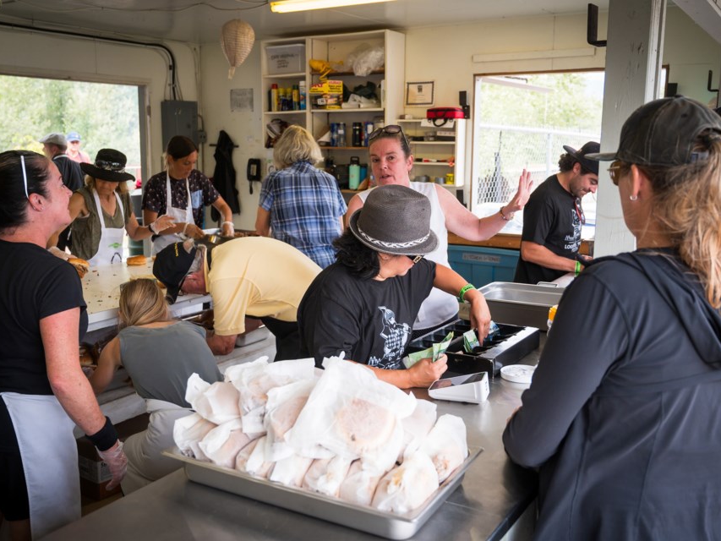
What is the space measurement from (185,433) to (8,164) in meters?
1.06

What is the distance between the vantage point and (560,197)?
150 inches

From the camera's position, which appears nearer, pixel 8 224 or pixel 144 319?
pixel 8 224

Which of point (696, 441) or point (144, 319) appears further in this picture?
point (144, 319)

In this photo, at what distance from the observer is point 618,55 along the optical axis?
283 centimetres

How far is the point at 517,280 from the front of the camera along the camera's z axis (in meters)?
4.02

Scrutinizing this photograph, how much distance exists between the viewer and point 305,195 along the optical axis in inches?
167

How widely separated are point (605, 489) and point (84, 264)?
353 centimetres

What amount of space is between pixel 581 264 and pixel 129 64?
6.62 m

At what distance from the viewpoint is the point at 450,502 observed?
1.45 meters

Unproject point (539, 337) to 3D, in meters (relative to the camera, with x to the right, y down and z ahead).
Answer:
(0.69, 0.26, 2.64)

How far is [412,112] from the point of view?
23.8 feet

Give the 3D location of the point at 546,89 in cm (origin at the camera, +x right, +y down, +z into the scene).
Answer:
(228, -222, 843)

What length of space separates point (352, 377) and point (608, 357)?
1.63 feet

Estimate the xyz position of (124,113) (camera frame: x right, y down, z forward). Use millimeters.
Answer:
(-2931, -1950, 8636)

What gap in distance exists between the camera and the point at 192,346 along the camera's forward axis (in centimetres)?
263

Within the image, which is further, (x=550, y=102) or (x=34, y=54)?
(x=550, y=102)

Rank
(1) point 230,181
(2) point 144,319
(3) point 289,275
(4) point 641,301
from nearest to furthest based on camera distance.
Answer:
(4) point 641,301
(2) point 144,319
(3) point 289,275
(1) point 230,181

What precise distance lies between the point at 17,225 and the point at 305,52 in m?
5.93

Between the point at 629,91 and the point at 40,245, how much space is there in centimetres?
229

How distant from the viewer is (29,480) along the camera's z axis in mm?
2138

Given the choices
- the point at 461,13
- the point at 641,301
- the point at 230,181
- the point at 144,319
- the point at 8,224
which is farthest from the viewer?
the point at 230,181

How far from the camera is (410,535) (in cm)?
129
